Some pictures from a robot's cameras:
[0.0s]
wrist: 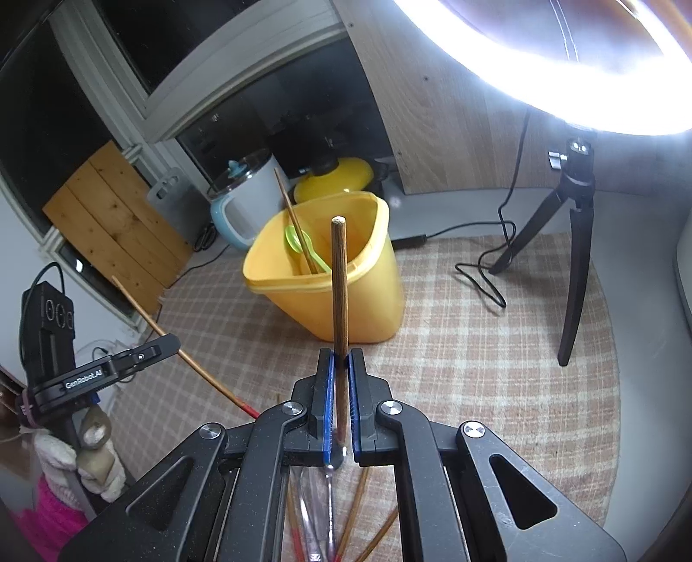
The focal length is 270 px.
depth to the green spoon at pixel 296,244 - 30.2 cm
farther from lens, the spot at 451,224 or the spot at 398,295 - the spot at 451,224
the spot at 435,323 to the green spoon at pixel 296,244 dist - 18.5 cm
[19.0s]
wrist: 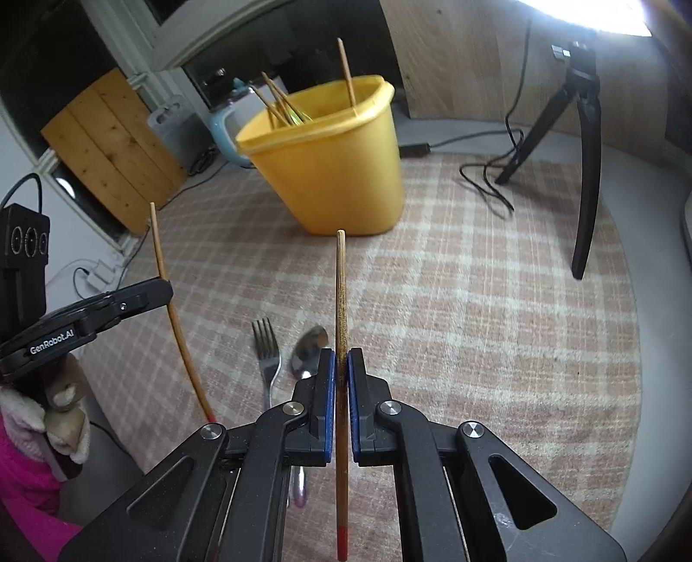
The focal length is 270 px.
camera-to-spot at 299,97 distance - 23.5 cm
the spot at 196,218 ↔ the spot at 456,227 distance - 45.1 cm
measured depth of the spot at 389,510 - 13.9 cm
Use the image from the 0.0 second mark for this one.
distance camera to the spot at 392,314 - 27.7 cm
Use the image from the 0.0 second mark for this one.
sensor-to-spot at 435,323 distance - 29.3 cm
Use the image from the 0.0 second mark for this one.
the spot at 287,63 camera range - 38.6 cm
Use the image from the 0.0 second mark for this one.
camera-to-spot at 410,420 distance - 6.8 cm
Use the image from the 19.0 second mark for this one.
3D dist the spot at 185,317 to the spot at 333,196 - 25.0 cm
